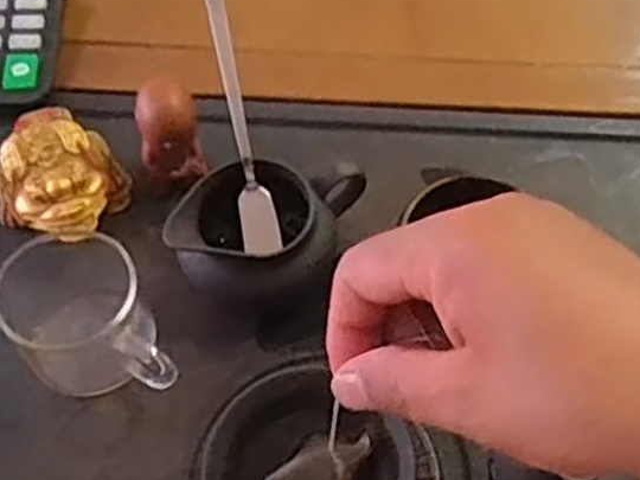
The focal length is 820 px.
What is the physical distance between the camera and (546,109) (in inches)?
19.41

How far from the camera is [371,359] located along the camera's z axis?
260 millimetres

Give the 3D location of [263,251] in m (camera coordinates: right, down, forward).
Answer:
(-0.026, 0.006, 0.410)

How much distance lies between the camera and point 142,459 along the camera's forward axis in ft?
1.271

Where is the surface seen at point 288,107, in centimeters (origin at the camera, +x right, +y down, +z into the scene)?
(-1.7, -7.7, 48.7)

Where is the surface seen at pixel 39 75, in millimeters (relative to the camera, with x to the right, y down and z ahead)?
(-155, -92, 485)

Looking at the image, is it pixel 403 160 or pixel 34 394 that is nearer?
pixel 34 394

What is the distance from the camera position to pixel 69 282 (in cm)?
43.9

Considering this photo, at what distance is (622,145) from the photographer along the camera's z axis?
1.550 ft

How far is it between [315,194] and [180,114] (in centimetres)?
7.8

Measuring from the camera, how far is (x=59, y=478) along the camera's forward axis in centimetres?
38.5

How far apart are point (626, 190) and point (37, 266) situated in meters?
0.325

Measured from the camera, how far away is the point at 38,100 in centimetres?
48.2

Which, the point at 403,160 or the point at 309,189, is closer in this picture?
the point at 309,189

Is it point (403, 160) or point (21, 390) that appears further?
point (403, 160)

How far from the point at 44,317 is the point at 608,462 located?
0.299 metres

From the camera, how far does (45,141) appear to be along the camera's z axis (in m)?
0.439

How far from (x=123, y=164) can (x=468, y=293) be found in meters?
0.291

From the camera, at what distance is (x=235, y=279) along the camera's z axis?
403mm

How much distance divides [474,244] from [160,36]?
0.345 m

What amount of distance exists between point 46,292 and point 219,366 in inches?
3.82
